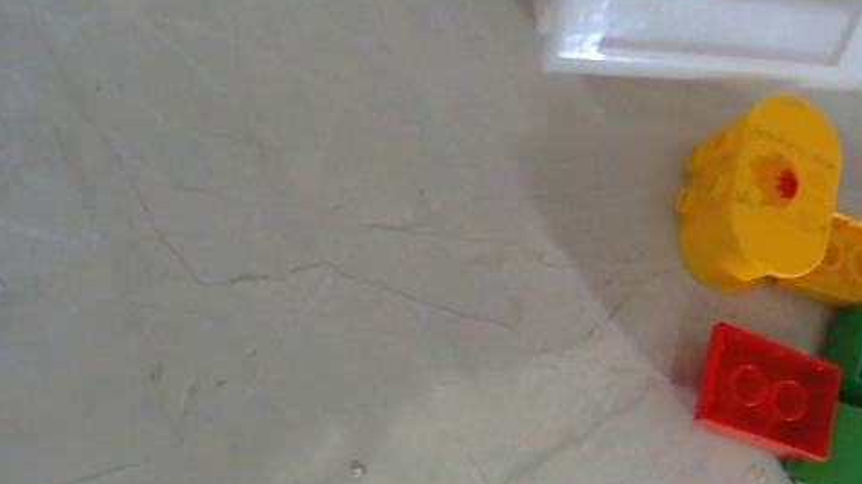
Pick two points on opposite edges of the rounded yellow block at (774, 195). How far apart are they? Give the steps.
Actual size ~ 4.7 cm
Opposite edges: (690, 180), (833, 206)
Size in pixels = sqrt((833 - 690)**2 + (206 - 180)**2) = 145 px
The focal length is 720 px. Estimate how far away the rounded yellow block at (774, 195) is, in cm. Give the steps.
Distance from the camera = focal length * actual size / size in pixels = 720 * 4.7 / 145 = 23.3 cm
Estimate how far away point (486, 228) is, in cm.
22.9
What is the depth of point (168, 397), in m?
0.192
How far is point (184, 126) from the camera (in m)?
0.204
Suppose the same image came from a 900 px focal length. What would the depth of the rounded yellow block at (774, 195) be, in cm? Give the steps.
Distance from the camera = focal length * actual size / size in pixels = 900 * 4.7 / 145 = 29.2 cm
